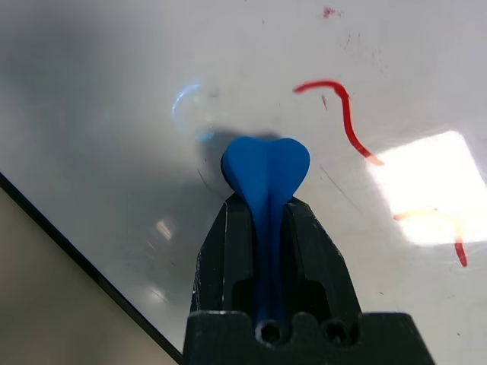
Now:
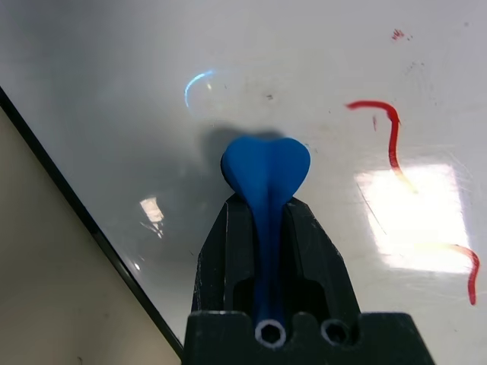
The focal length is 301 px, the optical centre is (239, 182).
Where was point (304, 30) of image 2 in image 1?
[236, 27]
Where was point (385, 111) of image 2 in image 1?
[332, 89]
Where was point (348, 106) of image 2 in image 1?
[295, 91]
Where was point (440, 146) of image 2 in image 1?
[396, 112]
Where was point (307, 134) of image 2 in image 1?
[261, 126]
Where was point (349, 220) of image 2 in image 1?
[321, 204]
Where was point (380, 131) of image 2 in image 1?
[332, 109]
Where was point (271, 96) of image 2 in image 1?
[218, 97]
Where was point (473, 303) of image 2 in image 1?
[465, 265]
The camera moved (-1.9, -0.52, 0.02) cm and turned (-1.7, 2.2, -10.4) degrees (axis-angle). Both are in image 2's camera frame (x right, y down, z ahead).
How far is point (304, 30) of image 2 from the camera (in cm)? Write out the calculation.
Same point in image 1: (236, 27)
Lens distortion: small
Corrected for the turn = (236, 27) rotated by (1.7, -2.2, 10.4) degrees = (254, 17)
Shift in x = 254 - 304 = -50 px
Pixels from centre = 254 - 239 = 15 px
Depth = (focal length * move right - pixels from centre * move ahead) / shift = (301 * (-1.9) - 15 * 0.02) / (-50) = (-571.9 - 0.3) / (-50) = -572.2 / (-50) = 11.4 cm
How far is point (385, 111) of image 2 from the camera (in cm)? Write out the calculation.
Same point in image 1: (332, 89)
Lens distortion: small
Corrected for the turn = (332, 89) rotated by (1.7, -2.2, 10.4) degrees = (336, 98)
Shift in x = 336 - 385 = -49 px
Pixels from centre = 336 - 239 = 97 px
Depth = (focal length * move right - pixels from centre * move ahead) / shift = (301 * (-1.9) - 97 * 0.02) / (-49) = (-571.9 - 1.94) / (-49) = -573.84 / (-49) = 11.7 cm
